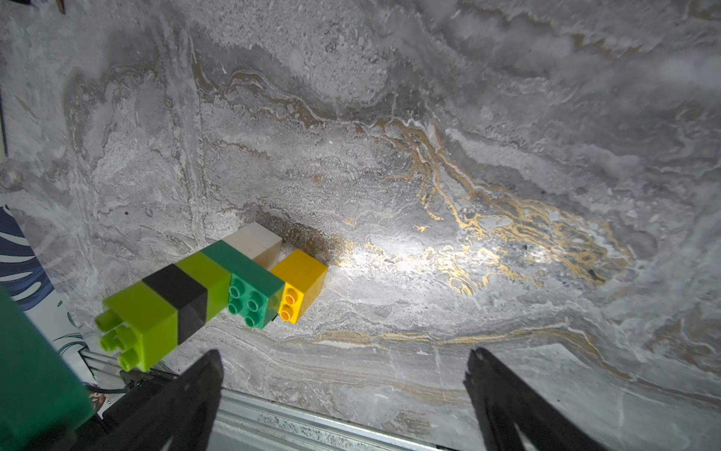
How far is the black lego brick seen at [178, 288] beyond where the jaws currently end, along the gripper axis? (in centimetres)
The black lego brick seen at [178, 288] is 5.6 centimetres ahead.
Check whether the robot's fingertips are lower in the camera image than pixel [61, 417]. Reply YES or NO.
NO.
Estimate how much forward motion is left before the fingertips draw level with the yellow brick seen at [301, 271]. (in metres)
Around 0.098 metres to go.
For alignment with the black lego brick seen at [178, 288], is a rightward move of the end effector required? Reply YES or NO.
NO.
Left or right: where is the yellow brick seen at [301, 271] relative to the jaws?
For the yellow brick seen at [301, 271], it's left.
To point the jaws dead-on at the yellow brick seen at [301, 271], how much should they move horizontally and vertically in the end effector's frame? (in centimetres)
Aligning the claw with the yellow brick seen at [301, 271] in gripper coordinates takes 3.9 centimetres to the left and 3.4 centimetres down.
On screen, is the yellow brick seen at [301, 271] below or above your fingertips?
In the 2D image, the yellow brick seen at [301, 271] is above the fingertips.
